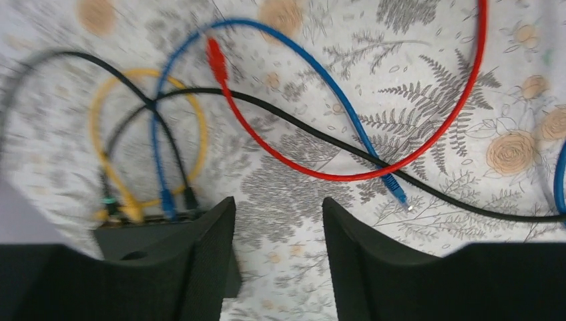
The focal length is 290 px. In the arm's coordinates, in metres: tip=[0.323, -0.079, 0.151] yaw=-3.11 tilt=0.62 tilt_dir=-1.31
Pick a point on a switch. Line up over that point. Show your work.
Switch: at (143, 234)
Where the gripper would land: (304, 144)
Offset right in the image ≈ -0.173 m
Offset up in the image ≈ -0.101 m
Image right, in the arm's axes = (cos(yaw), sin(yaw)) = (cos(-3.11), sin(-3.11)) = (-1.000, -0.032)
Image up, in the arm's axes = (-sin(yaw), cos(yaw)) = (0.032, -1.000)
Move = offset right · image right + offset up · image up = -0.173 · (-1.000, -0.032) + (-0.101) · (0.032, -1.000) = (0.170, 0.107) m
Goal = tip + move = (0.323, -0.079) + (0.170, 0.107) = (0.493, 0.028) m
Distance to move = √(0.170² + 0.107²) = 0.201 m
Lined up before the move (within 0.02 m)? 0.201 ≥ 0.02, so no
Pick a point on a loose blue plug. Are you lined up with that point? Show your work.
Loose blue plug: at (394, 186)
Where the gripper would land: (304, 144)
Offset right in the image ≈ 0.086 m
Offset up in the image ≈ -0.034 m
Image right, in the arm's axes = (cos(yaw), sin(yaw)) = (cos(-3.11), sin(-3.11)) = (-1.000, -0.032)
Image up, in the arm's axes = (-sin(yaw), cos(yaw)) = (0.032, -1.000)
Move = offset right · image right + offset up · image up = 0.086 · (-1.000, -0.032) + (-0.034) · (0.032, -1.000) = (-0.087, 0.031) m
Goal = tip + move = (0.323, -0.079) + (-0.087, 0.031) = (0.236, -0.048) m
Distance to move = √((-0.087)² + 0.031²) = 0.092 m
Lined up (within 0.02 m)? 0.092 ≥ 0.02, so no
